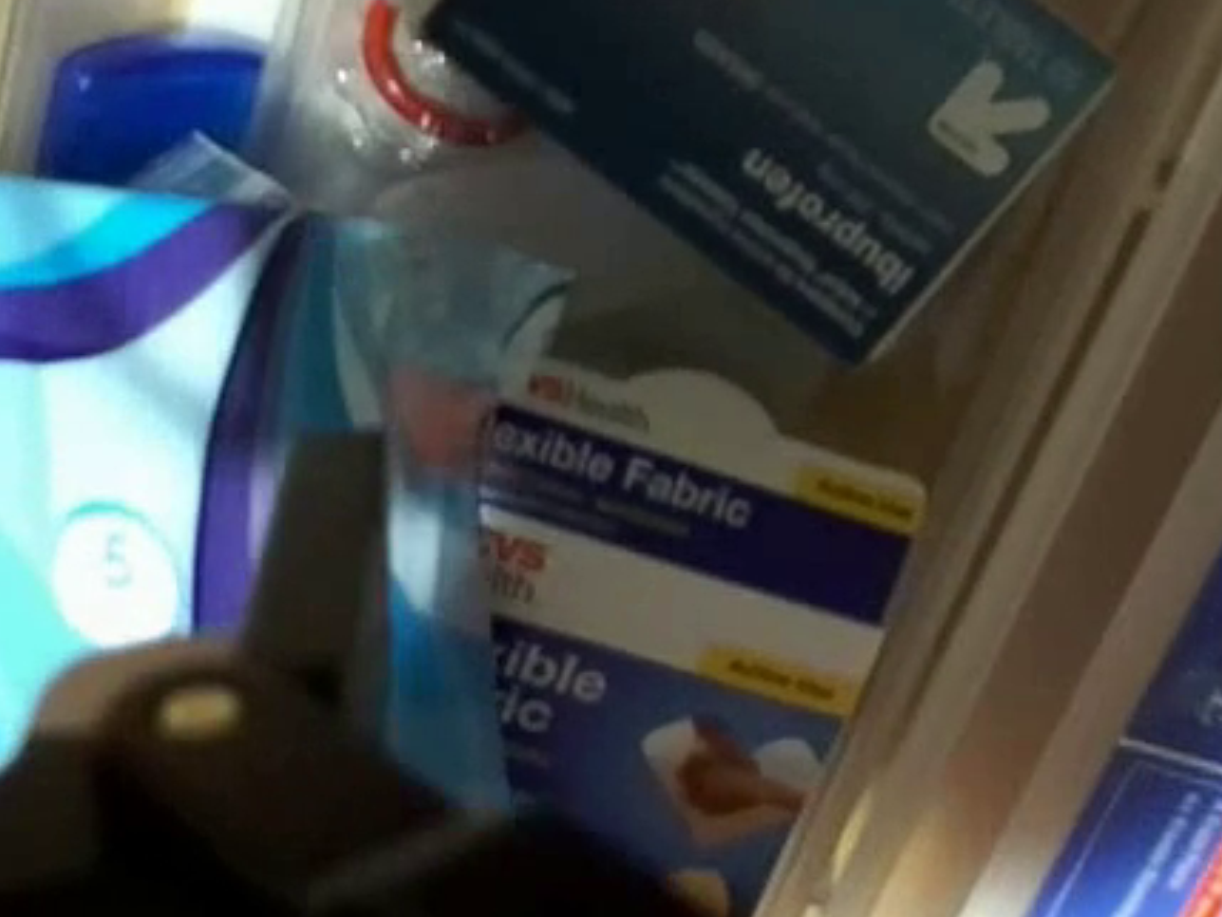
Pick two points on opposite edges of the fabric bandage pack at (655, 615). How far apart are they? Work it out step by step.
Real span ≈ 5.9 cm
Edge pixels: (486, 529), (849, 714)
Span in the image = √((849 - 486)² + (714 - 529)²) = 407 px
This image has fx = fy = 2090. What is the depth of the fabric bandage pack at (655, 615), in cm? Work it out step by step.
Distance from the camera = focal length · real span / span in the image = 2090 · 5.9 / 407 = 30.3 cm
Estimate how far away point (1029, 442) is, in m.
0.29
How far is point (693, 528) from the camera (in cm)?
29.1
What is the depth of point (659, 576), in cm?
29.4
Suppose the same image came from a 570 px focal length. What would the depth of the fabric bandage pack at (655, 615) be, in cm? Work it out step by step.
Distance from the camera = focal length · real span / span in the image = 570 · 5.9 / 407 = 8.3 cm
